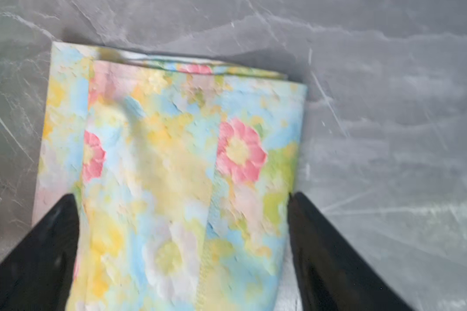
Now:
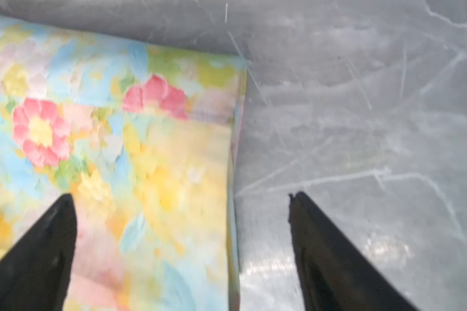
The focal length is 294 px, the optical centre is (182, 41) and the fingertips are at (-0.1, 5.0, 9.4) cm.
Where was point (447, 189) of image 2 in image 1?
out of view
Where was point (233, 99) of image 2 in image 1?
[314, 130]
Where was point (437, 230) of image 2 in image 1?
out of view
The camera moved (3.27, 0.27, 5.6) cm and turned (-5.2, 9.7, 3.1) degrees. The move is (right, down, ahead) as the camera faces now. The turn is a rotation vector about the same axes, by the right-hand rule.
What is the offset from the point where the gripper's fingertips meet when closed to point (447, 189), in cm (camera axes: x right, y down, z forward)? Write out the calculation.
Match in image 1: out of view, so can't triangulate
Depth by eye ≈ 16.1 cm
Right of the camera ≈ 14.6 cm
Down from the camera ≈ 7.6 cm
From the fingertips = (right, down, depth) - fingertips = (14.6, 7.6, 16.1) - (-0.1, 5.0, 9.4) = (14.7, 2.6, 6.7) cm
Would closing now pinch that exact spot? no
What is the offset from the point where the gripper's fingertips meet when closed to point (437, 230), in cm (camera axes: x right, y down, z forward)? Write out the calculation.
Match in image 1: out of view, so can't triangulate
Depth by eye ≈ 16.1 cm
Right of the camera ≈ 14.0 cm
Down from the camera ≈ 9.7 cm
From the fingertips = (right, down, depth) - fingertips = (14.0, 9.7, 16.1) - (-0.1, 5.0, 9.4) = (14.1, 4.7, 6.7) cm
Would closing now pinch that exact spot? no
